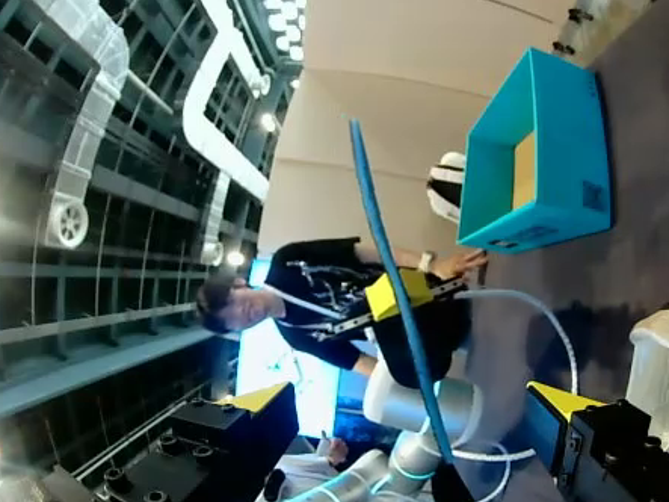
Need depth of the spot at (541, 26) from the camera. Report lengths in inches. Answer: 56 inches
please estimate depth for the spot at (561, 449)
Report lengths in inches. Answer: 2 inches
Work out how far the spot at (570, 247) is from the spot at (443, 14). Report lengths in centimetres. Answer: 197 centimetres
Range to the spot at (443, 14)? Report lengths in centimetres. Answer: 160 centimetres
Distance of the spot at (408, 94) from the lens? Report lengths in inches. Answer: 83 inches
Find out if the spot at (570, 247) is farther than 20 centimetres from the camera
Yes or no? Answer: Yes
